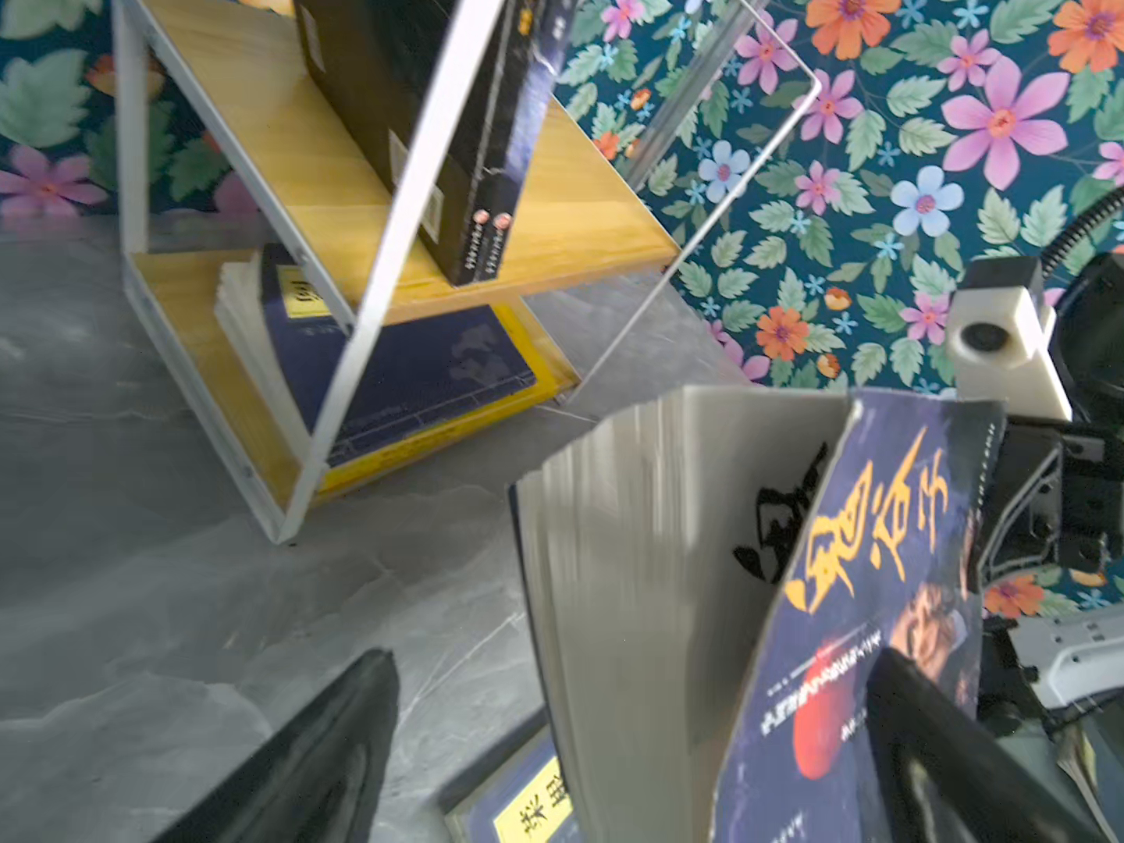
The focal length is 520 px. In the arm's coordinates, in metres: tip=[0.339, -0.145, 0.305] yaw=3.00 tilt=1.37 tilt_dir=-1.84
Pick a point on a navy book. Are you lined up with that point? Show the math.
Navy book: pixel (445, 366)
Spot straight below the gripper: below the picture
Gap right in the picture ≈ -0.039 m
Gap up in the picture ≈ 0.273 m
Picture right, in the arm's axes = (cos(yaw), sin(yaw)) = (cos(3.00), sin(3.00)) = (-0.990, 0.141)
Picture up, in the arm's axes = (-sin(yaw), cos(yaw)) = (-0.141, -0.990)
Move = gap right × picture right + gap up × picture up = -0.039 × (-0.990, 0.141) + 0.273 × (-0.141, -0.990) = (0.000, -0.276) m
New position = tip + move = (0.339, -0.145) + (0.000, -0.276) = (0.339, -0.421) m
Length of the move = √(0.000² + (-0.276)²) = 0.276 m
Lined up (within 0.02 m)? 0.276 ≥ 0.02, so no
